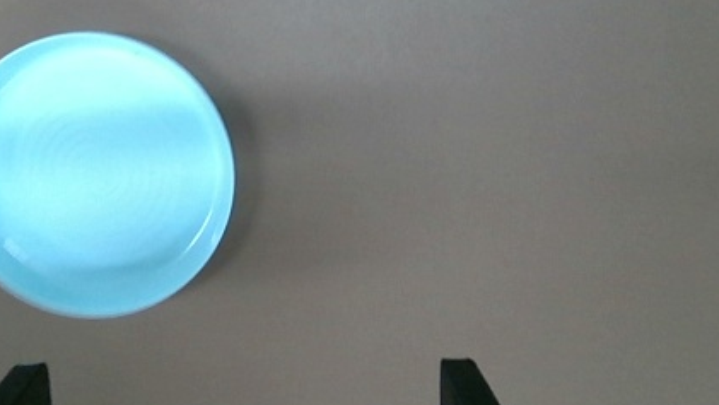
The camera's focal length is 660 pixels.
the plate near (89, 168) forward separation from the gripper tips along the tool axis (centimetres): 27.6
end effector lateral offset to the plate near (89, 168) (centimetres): left: 11.9
